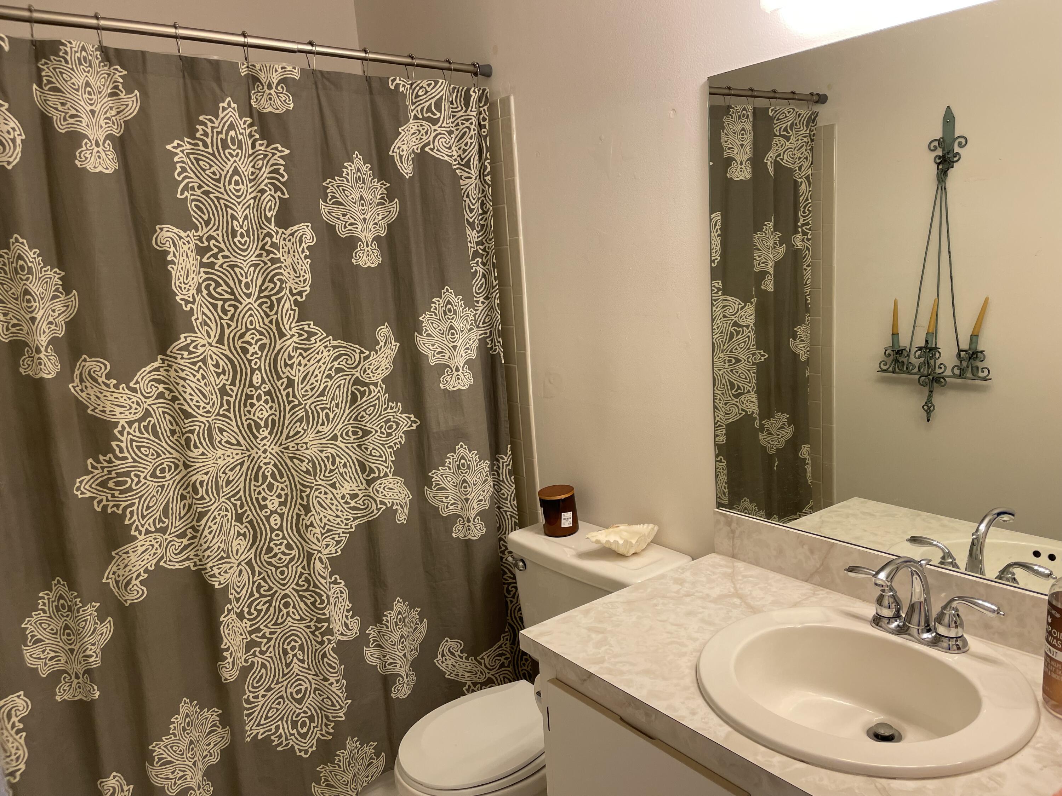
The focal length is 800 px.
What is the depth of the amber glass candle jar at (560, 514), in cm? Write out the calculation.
Endpoints: (554, 485), (562, 537)
Real size ≈ 13.4 cm
Apparent size = √((562 - 554)² + (537 - 485)²) = 53 px
Depth = focal length × real size / apparent size = 800 × 13.4 / 53 = 202.3 cm
